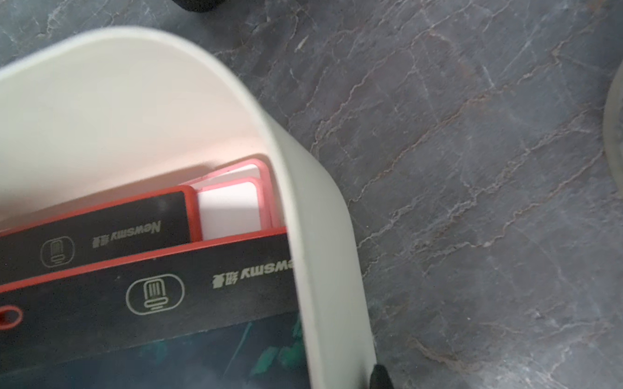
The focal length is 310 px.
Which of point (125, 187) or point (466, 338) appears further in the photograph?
point (125, 187)

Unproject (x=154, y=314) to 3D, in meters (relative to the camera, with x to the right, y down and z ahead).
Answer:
(-0.060, 0.044, 0.130)

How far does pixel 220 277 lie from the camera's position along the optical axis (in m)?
0.124

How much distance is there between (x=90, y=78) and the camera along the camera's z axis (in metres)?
0.095

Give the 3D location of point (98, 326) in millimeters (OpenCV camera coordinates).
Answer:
(-83, 50, 136)

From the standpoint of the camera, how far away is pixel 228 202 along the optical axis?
13.7cm

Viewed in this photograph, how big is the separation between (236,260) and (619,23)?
169 mm

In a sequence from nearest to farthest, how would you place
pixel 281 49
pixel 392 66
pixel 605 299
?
pixel 605 299, pixel 392 66, pixel 281 49

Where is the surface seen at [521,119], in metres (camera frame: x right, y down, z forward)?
(0.084, -0.028, 0.116)

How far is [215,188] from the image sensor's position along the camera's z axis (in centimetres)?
13.9

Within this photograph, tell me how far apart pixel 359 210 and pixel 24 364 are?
0.491 ft

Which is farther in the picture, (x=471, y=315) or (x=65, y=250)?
(x=65, y=250)

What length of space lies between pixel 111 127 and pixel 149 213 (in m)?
0.032

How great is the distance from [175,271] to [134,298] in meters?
0.020

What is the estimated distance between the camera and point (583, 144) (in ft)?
0.349

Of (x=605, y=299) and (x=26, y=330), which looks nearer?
(x=605, y=299)

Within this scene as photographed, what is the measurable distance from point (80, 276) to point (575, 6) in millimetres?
220

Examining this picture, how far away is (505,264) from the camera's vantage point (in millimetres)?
112

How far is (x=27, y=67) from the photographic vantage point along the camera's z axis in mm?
91

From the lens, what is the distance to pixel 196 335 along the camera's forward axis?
0.126 m

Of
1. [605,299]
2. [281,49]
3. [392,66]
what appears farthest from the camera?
[281,49]

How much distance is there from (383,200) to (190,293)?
0.084 metres

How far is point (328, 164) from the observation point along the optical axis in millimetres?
144
